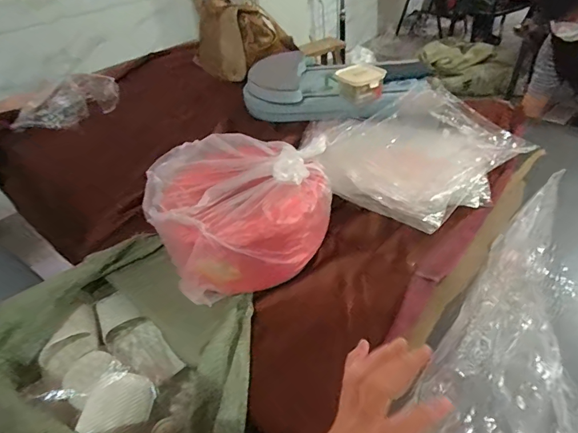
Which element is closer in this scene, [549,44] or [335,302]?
[335,302]

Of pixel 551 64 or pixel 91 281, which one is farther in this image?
pixel 551 64

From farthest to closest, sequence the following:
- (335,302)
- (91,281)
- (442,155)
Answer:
(442,155)
(91,281)
(335,302)

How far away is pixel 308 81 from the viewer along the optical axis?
3.587 feet

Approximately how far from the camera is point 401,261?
0.68 m

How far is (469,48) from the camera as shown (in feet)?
7.77

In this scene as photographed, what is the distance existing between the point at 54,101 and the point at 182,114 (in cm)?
38.3

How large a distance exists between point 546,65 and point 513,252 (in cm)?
100.5

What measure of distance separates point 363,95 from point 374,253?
47.2 cm

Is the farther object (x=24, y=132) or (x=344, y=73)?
(x=24, y=132)

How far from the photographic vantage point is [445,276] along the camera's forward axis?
25.25 inches

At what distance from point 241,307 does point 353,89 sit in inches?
25.08

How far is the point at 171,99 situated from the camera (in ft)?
4.37

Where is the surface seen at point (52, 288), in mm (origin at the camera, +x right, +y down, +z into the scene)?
(-381, 115, 669)

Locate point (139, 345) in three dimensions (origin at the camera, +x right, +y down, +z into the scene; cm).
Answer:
(-26.0, 22.3, 71.8)

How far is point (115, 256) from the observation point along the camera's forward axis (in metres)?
0.71

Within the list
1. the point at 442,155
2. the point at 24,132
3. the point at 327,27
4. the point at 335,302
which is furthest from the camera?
the point at 327,27

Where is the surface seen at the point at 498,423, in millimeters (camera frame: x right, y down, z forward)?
(221, 218, 431)

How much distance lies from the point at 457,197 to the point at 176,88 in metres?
0.97

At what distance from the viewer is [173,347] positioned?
609 millimetres

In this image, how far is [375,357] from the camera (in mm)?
348

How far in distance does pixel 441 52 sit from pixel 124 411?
97.54 inches

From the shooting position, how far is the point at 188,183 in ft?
2.27
